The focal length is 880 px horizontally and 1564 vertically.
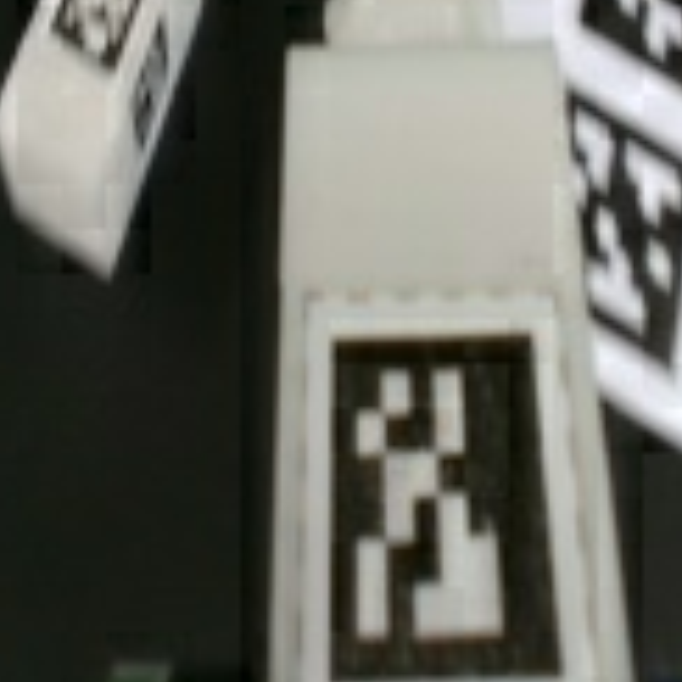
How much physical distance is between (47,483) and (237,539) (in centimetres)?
5.3

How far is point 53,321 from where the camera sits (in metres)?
0.263

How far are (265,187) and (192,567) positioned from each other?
7.0 centimetres

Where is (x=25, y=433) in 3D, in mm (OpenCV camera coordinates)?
(-89, 14, 256)

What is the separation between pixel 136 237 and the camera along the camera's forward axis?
0.889 ft

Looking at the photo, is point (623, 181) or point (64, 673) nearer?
point (64, 673)

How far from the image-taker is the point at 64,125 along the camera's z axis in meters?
0.243

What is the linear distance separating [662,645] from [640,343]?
5.3 cm

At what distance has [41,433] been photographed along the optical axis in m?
0.256

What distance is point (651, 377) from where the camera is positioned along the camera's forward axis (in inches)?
10.78

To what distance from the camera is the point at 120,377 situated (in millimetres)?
261

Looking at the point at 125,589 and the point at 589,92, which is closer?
the point at 125,589

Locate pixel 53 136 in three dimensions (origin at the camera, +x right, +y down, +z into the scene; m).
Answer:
(-0.078, -0.031, 0.241)

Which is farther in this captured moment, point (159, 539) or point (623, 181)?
point (623, 181)

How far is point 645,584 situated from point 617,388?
3.5cm

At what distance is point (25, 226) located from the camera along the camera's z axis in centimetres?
26.9

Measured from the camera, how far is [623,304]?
278 mm

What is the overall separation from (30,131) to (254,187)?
67 millimetres

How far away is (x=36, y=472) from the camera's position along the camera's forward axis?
25.4 centimetres

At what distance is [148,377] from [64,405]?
2.3 centimetres

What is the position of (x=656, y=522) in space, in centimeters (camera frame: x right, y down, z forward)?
(9.5, 3.1, 26.4)
